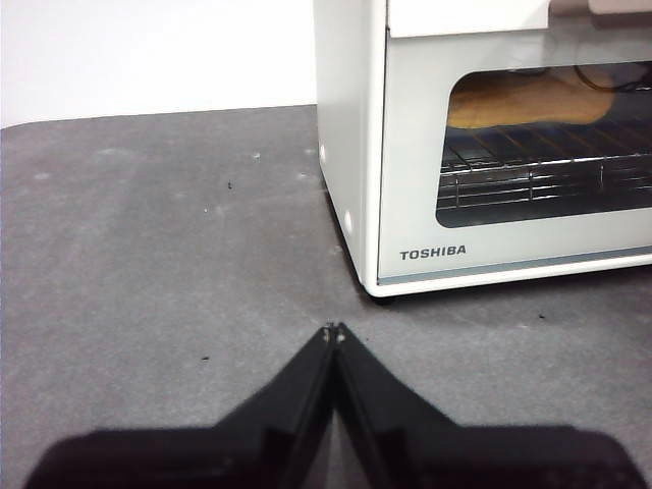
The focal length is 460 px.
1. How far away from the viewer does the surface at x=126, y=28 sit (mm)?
621
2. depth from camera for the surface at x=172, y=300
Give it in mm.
320
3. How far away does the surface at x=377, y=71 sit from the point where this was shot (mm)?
214
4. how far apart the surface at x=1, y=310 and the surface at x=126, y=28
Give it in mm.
456
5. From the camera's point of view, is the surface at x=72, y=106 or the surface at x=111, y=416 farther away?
surface at x=72, y=106
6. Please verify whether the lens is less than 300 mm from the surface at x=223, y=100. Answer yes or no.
no
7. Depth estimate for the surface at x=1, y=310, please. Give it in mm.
315
